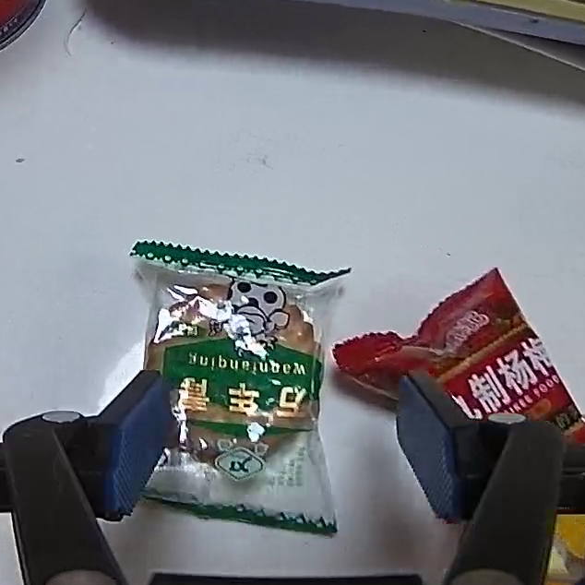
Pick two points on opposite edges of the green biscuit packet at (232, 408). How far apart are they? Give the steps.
Actual size ≈ 7.7 cm
Endpoints: (227, 517), (240, 256)
Size in the image = √((240 - 227)² + (517 - 256)²) = 261 px
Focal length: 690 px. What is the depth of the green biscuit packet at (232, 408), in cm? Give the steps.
Distance = focal length · actual size / size in the image = 690 · 7.7 / 261 = 20.4 cm
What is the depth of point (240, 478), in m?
0.178
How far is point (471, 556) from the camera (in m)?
0.065
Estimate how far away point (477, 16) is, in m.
0.231
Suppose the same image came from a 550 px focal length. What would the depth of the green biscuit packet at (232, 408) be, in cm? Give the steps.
Distance = focal length · actual size / size in the image = 550 · 7.7 / 261 = 16.2 cm
